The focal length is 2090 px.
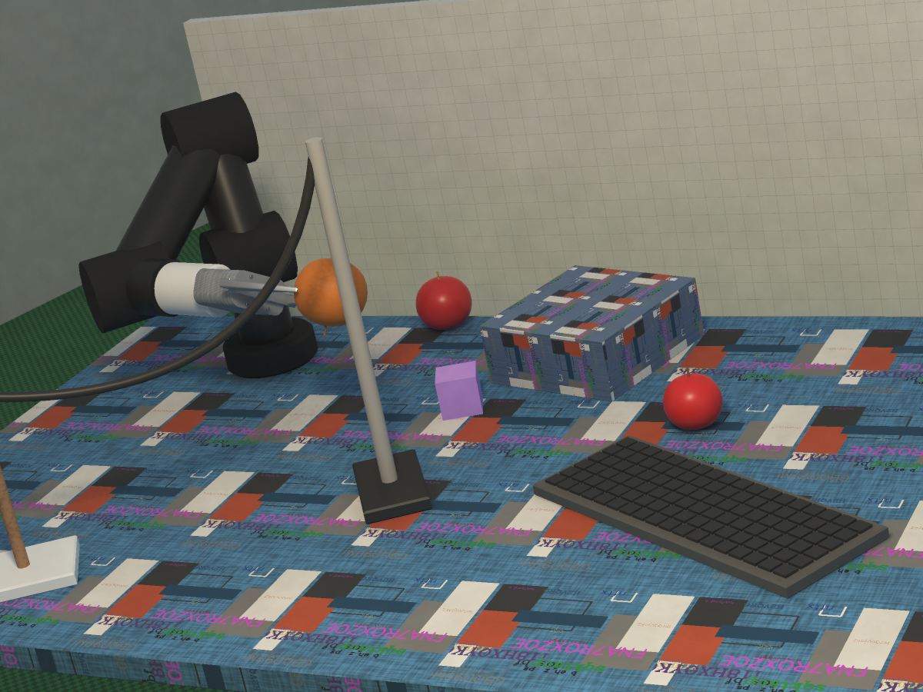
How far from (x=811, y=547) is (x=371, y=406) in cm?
49.4

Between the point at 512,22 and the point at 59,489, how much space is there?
2.754ft

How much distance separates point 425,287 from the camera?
2.55m

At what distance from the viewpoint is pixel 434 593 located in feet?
6.41

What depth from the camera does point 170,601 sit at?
2040 millimetres

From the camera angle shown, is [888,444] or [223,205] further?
[223,205]

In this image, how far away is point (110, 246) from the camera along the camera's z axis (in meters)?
5.40

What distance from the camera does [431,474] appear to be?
219.4 centimetres

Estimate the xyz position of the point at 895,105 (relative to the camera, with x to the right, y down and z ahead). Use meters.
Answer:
(0.519, -0.287, 2.496)

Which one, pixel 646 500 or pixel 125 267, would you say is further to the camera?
pixel 125 267

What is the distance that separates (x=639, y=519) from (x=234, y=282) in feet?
1.78

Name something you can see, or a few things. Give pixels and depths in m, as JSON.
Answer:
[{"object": "keyboard", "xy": [712, 514], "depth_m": 1.958}, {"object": "block", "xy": [458, 390], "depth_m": 2.303}]

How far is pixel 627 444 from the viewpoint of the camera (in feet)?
7.00

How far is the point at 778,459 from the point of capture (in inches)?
81.71

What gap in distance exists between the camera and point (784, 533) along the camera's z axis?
1.90 m

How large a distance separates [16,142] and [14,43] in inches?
9.53

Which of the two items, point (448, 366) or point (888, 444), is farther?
point (448, 366)

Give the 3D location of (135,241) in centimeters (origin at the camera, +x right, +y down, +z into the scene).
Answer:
(-37.9, -12.2, 242.5)
